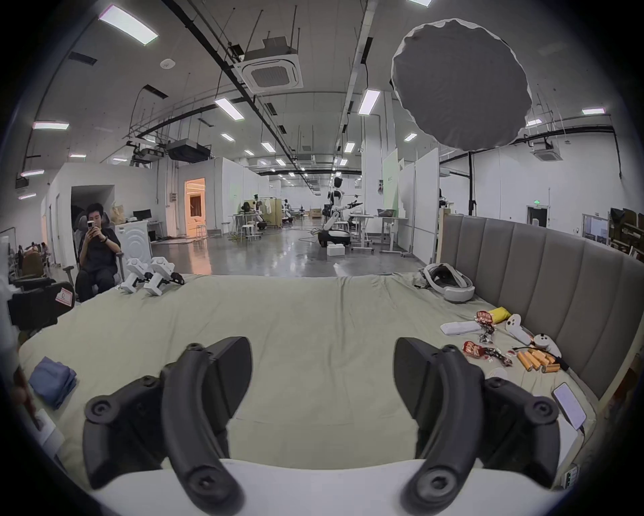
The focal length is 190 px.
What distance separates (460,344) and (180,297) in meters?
1.064

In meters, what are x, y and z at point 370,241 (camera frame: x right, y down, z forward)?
(1.137, -0.405, 4.382)

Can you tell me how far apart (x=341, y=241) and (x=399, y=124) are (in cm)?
505.9

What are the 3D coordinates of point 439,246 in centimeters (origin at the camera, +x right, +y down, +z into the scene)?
(68.4, -6.9, 97.7)

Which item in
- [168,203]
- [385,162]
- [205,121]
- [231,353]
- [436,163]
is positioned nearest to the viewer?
[231,353]

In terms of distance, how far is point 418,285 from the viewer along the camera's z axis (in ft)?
2.689

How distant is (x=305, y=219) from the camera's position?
22.096ft

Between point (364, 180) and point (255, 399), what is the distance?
6079 mm

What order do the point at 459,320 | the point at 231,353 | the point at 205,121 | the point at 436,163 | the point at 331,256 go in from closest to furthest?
the point at 231,353 → the point at 459,320 → the point at 436,163 → the point at 331,256 → the point at 205,121

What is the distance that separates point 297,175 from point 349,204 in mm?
3706

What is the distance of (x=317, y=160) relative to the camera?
22.930 feet

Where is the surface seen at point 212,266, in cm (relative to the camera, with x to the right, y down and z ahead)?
(-197.8, 14.4, 310.2)

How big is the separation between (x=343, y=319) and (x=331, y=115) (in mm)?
7222

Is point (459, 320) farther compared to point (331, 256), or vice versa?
point (331, 256)

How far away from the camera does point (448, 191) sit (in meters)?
6.878

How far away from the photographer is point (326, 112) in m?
5.384

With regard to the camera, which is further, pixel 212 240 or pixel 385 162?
pixel 212 240

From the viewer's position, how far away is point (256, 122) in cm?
544.3

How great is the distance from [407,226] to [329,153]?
5.158m

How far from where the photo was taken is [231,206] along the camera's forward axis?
657.4 centimetres

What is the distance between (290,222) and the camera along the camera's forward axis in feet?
22.118

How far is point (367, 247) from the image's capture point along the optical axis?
423.0 cm

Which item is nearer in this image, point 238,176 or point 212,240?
point 212,240
